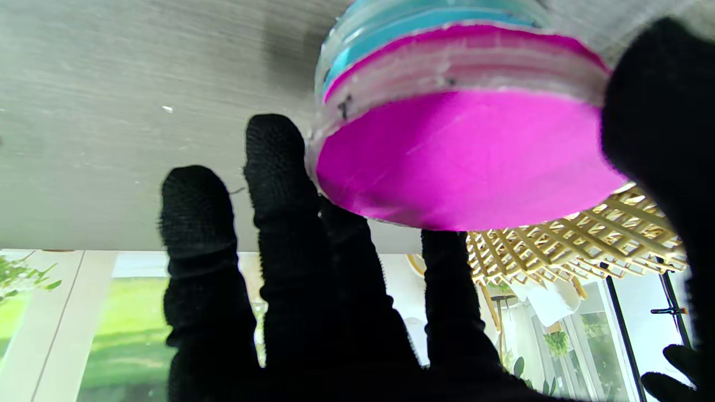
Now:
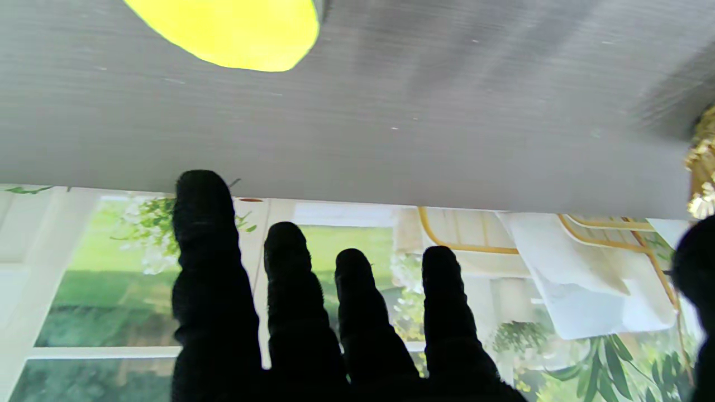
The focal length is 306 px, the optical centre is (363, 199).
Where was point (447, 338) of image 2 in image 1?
on the gripper
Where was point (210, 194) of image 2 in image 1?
on the gripper
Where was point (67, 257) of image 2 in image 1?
out of view
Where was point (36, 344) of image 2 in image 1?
out of view
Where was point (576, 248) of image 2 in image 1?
[415, 283]
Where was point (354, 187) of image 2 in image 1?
hidden
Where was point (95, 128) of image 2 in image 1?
out of view
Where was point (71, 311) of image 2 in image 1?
out of view
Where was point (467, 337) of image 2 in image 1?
on the gripper
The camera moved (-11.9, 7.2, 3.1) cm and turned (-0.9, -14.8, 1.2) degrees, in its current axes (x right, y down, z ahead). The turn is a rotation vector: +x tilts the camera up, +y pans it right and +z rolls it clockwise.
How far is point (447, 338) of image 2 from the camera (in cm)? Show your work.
In image 1: it moves with the camera, so can't triangulate
Depth by eye ≈ 12.1 cm
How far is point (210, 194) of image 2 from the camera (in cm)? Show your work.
In image 1: it moves with the camera, so can't triangulate
Depth by eye ≈ 9.3 cm
